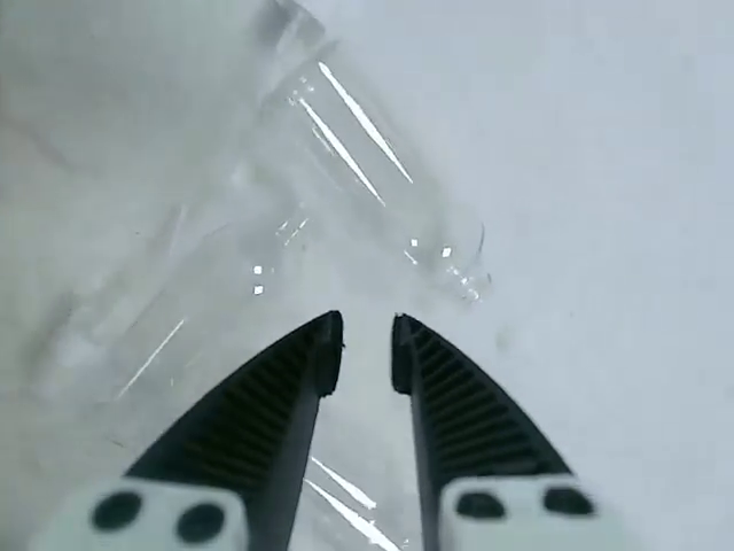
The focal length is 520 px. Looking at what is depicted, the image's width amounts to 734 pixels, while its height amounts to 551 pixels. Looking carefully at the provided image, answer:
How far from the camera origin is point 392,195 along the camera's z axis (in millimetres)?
217

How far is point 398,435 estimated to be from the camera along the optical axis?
241 millimetres

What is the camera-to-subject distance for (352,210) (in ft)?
0.711

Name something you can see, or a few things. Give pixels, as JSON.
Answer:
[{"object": "clear bottles", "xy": [343, 149]}]

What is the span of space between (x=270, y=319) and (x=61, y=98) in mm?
118

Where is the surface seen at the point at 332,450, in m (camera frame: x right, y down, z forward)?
(-0.021, 0.081, 0.240)

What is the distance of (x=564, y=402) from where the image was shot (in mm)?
245

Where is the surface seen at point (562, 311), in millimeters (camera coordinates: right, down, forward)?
(84, 16, 235)

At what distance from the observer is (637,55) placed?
217 mm

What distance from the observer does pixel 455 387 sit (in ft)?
0.358

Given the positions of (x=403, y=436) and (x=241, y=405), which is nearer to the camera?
(x=241, y=405)

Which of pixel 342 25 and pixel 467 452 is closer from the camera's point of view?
pixel 467 452

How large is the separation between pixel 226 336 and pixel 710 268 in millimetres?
221

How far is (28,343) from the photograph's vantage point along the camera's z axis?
219 mm

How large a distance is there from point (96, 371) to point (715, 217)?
0.282 m

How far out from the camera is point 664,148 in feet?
0.740

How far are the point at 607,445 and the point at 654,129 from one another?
0.488 ft
